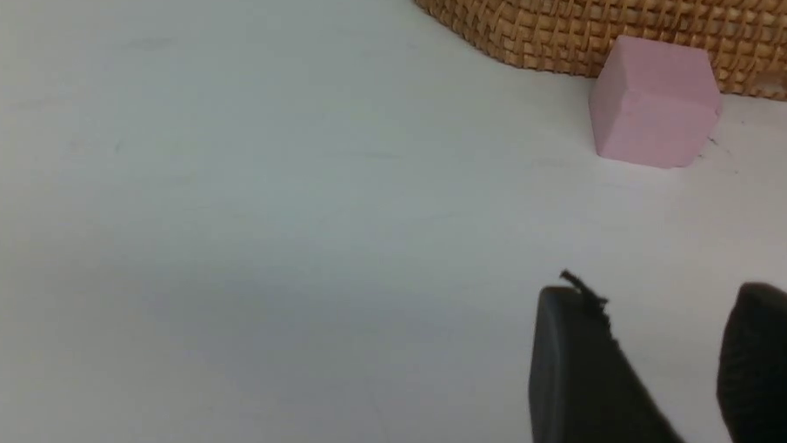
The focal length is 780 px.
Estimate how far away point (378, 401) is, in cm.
21.5
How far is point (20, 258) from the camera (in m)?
0.234
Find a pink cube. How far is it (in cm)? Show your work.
Position in the image: (652, 104)
Edge pixels: (591, 92), (719, 116)
Apparent size = sqrt((719 - 591)^2 + (116 - 92)^2) = 130 px
Real size ≈ 5.1 cm
Distance = focal length * real size / apparent size = 780 * 5.1 / 130 = 30.6 cm
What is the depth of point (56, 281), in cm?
23.0
